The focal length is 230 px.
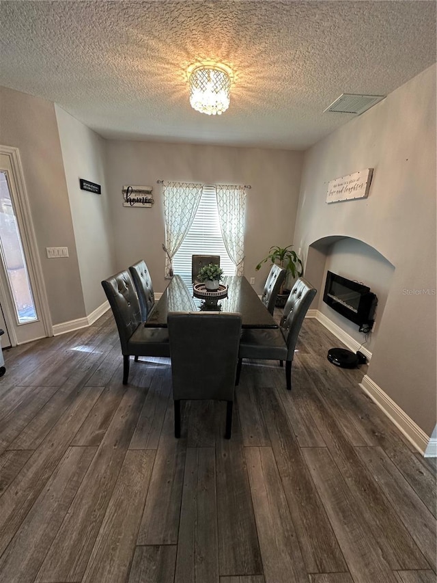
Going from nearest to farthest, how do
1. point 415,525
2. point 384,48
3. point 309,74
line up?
point 415,525 → point 384,48 → point 309,74

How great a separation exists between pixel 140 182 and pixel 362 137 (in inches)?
122

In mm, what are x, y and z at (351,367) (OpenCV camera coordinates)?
(1454, 825, 2467)

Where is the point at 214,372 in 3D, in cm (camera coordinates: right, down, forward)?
(-2, 53, 146)

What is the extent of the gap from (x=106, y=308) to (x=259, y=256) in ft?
9.31

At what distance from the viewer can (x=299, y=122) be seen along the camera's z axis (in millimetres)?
2650

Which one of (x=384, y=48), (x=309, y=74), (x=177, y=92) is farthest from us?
(x=177, y=92)

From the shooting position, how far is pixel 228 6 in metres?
1.20

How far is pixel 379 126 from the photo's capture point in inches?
82.4

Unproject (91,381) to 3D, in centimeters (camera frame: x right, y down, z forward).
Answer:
(-121, 85, 216)

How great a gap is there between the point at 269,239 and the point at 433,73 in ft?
8.84

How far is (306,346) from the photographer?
2879 mm

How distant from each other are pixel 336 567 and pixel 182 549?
71cm

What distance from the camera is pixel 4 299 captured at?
2490 mm

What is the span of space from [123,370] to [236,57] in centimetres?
274

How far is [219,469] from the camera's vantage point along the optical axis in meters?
1.42

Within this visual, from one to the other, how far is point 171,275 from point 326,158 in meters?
2.96

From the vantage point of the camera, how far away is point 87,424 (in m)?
1.70

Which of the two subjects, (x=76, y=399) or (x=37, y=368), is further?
(x=37, y=368)

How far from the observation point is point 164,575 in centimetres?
100

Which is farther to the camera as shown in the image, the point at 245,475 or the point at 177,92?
the point at 177,92

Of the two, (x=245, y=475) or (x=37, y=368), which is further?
(x=37, y=368)

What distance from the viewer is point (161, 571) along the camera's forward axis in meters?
1.01
